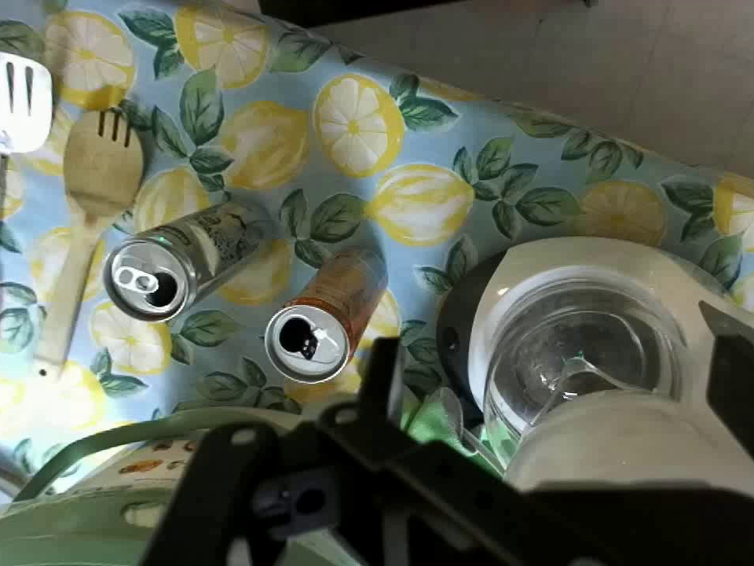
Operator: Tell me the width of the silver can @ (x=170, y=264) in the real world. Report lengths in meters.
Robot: 0.052 m
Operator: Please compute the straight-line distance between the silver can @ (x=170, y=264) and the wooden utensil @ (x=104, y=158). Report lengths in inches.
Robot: 7.7 in
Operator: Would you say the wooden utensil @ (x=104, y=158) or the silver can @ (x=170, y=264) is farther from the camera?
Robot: the wooden utensil
